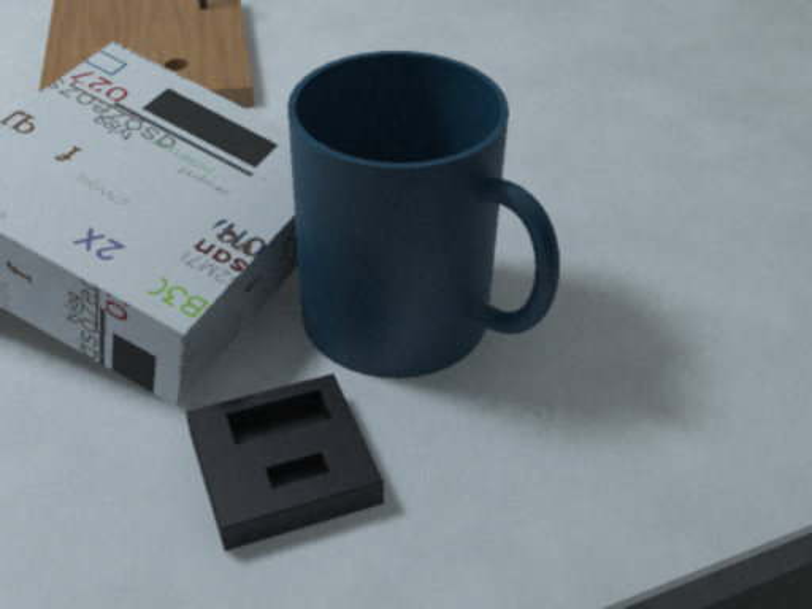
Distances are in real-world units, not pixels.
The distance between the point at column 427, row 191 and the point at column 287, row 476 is 12 centimetres.
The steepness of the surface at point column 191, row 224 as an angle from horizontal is 14 deg.
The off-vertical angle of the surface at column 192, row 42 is 90 deg.
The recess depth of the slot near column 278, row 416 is 1 centimetre.
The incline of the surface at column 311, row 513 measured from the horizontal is 90 deg.
